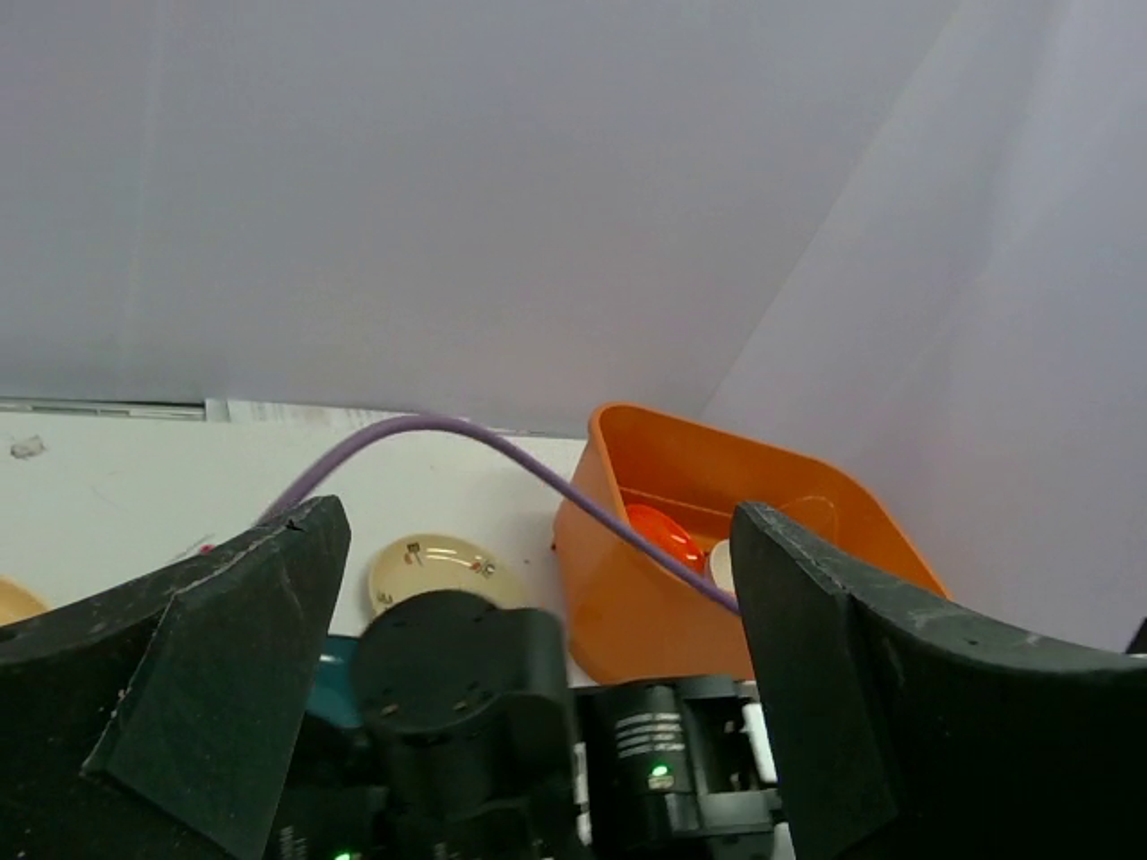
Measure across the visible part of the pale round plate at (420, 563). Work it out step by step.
Real span ≈ 14.0 cm
Edge pixels: (369, 575), (507, 569)
Span in the image = √((507 − 369)² + (575 − 569)²) = 138 px
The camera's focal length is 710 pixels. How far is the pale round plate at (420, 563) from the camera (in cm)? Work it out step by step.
Distance from the camera = focal length × real span / span in the image = 710 × 14.0 / 138 = 72.0 cm
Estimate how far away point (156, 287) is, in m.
0.671
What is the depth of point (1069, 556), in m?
0.740
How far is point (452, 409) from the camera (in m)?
0.944
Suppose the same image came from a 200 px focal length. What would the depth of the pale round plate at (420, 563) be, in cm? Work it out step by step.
Distance from the camera = focal length × real span / span in the image = 200 × 14.0 / 138 = 20.3 cm
